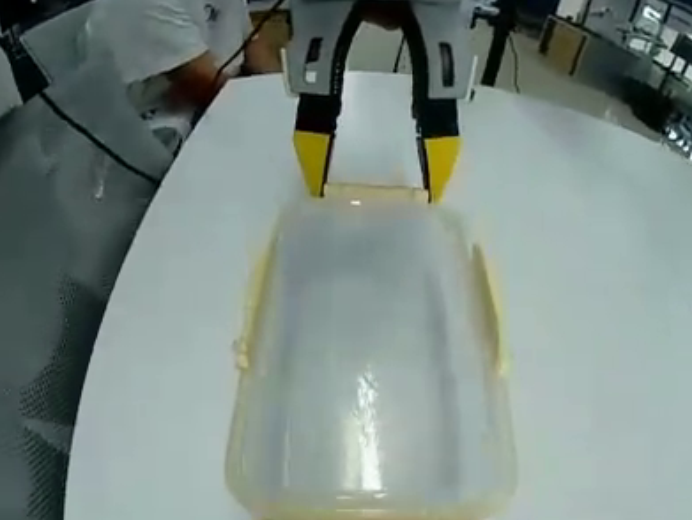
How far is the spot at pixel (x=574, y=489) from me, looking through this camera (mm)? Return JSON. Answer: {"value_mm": 169}
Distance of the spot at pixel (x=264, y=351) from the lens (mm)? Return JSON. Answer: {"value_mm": 194}
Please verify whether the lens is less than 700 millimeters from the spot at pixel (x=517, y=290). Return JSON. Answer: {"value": true}
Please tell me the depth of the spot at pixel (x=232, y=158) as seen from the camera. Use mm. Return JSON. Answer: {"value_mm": 394}
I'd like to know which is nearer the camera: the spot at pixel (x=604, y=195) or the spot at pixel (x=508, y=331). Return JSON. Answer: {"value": "spot at pixel (x=508, y=331)"}
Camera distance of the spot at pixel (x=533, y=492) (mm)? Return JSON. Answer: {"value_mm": 170}
